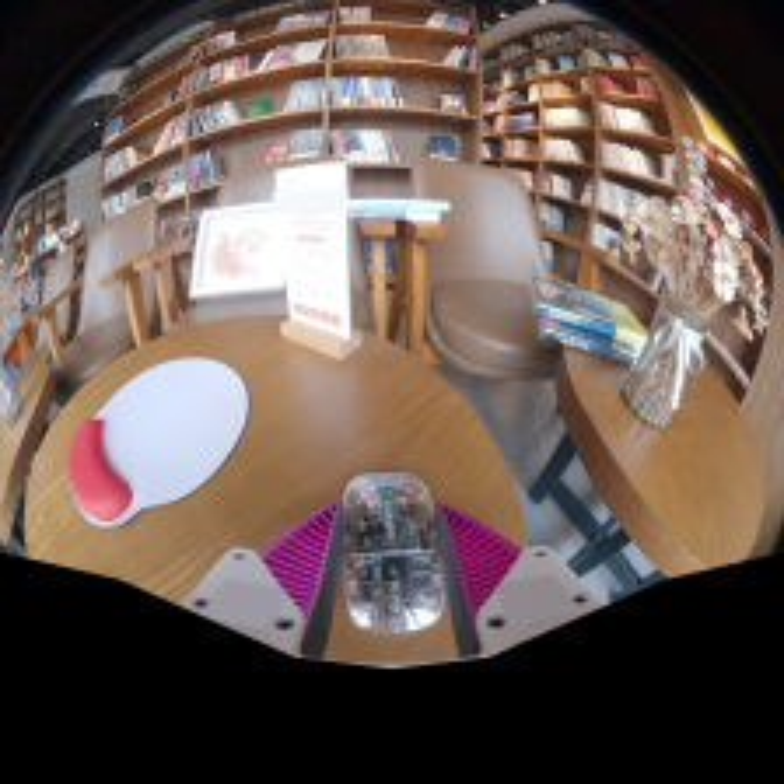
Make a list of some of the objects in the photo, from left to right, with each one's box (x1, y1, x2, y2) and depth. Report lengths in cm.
1. beige leather chair: [172, 164, 371, 329]; 75.1 cm
2. white framed picture: [189, 203, 287, 298]; 76.3 cm
3. white menu sign: [273, 161, 354, 340]; 26.8 cm
4. stacked book: [329, 130, 399, 164]; 129.9 cm
5. beige leather chair: [413, 158, 560, 382]; 68.0 cm
6. stacked book: [532, 276, 648, 364]; 40.1 cm

